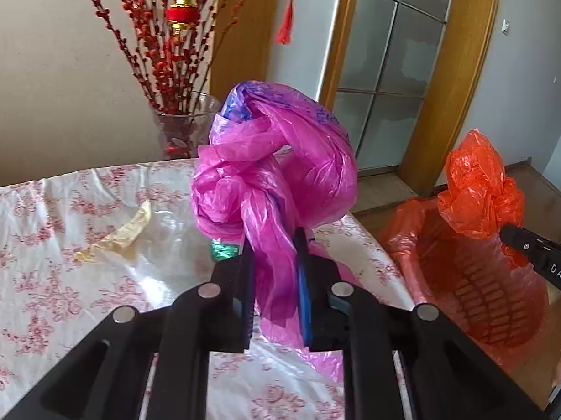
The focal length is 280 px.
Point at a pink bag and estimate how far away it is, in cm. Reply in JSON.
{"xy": [275, 170], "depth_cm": 12.0}
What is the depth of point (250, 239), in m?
0.108
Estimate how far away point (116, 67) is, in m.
0.623
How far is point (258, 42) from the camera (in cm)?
71.7
